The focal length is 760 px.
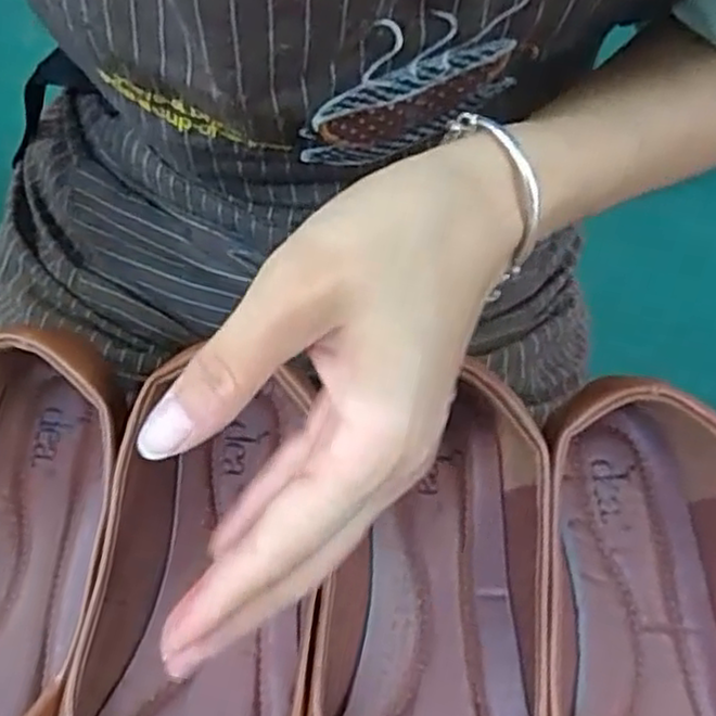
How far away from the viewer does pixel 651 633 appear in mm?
305

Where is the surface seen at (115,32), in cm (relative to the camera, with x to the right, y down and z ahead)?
(-8.0, -10.4, 24.3)

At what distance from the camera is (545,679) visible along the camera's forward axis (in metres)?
0.263

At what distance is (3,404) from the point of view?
303mm

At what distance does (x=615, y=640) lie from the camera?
0.298 metres

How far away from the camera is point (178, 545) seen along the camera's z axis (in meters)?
0.288

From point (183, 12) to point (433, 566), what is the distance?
0.217m

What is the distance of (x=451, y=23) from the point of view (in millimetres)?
246

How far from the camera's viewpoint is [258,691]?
273 mm

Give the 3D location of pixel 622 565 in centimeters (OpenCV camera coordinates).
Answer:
(10.4, 8.6, 31.7)

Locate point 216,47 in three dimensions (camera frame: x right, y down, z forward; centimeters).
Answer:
(-4.3, -8.8, 21.9)

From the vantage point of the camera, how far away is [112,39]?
24.8 cm

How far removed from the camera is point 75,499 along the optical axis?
0.294 meters

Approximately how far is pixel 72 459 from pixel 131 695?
97 mm
